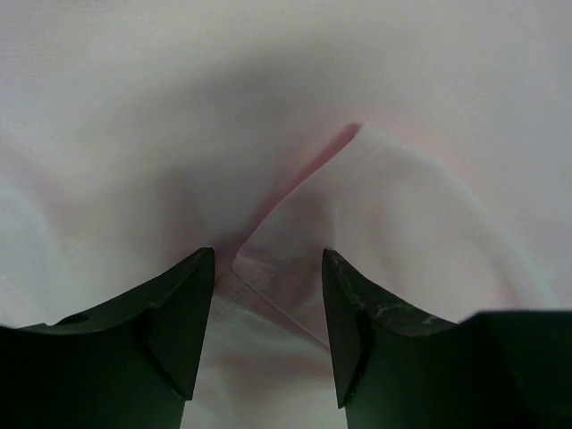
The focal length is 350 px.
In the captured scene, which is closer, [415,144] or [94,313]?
[94,313]

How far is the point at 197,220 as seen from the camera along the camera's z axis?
0.147 m

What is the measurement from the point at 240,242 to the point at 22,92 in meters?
0.097

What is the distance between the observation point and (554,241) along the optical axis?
16.9 centimetres

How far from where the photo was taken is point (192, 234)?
14.9 cm

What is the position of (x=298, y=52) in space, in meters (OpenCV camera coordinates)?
(0.007, -0.060, 0.126)

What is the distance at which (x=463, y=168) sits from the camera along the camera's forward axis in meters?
0.149

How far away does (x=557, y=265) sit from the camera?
0.176 metres

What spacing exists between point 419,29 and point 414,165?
5.1 cm

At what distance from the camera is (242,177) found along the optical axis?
0.141 metres

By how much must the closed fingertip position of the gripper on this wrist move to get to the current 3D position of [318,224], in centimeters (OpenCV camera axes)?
(2.2, -1.4, 0.2)

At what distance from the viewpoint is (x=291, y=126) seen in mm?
135

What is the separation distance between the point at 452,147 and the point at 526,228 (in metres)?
0.060

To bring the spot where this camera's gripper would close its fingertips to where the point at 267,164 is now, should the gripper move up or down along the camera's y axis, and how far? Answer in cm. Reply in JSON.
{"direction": "up", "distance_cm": 3.8}

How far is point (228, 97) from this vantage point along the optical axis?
130 mm

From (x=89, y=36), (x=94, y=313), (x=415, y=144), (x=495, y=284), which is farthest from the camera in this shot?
(x=495, y=284)

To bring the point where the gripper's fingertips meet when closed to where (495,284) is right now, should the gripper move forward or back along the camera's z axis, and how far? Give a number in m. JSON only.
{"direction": "forward", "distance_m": 0.028}

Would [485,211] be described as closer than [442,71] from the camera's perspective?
No

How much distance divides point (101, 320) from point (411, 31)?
135mm

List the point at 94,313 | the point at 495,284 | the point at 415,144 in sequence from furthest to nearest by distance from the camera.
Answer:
the point at 495,284 → the point at 415,144 → the point at 94,313

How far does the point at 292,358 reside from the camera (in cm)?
18.1

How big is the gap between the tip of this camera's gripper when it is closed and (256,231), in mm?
12

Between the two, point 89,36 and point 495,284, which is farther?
point 495,284

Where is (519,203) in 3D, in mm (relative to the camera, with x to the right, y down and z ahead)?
(109, -7, 158)

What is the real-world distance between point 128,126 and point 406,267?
135 mm

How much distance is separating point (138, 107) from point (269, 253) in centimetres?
7.8

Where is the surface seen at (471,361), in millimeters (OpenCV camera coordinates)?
(21, 16, 38)
